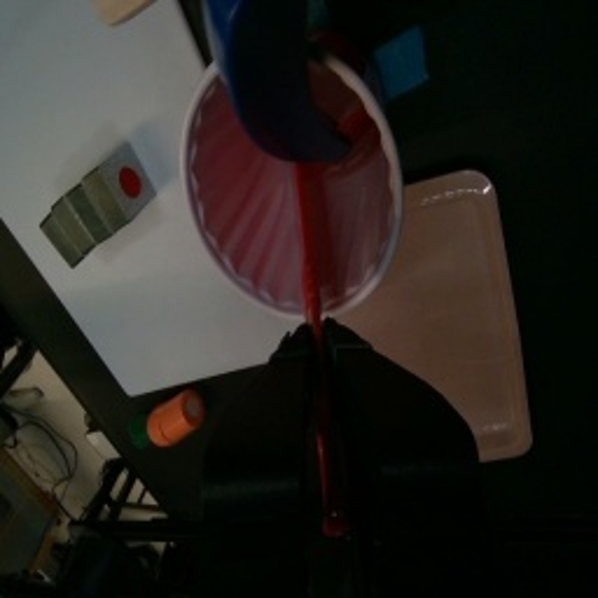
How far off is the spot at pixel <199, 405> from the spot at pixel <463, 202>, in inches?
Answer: roughly 13.0 inches
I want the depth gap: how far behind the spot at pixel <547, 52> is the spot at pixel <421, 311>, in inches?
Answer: roughly 4.0 inches
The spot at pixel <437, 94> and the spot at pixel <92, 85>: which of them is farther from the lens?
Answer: the spot at pixel <92, 85>
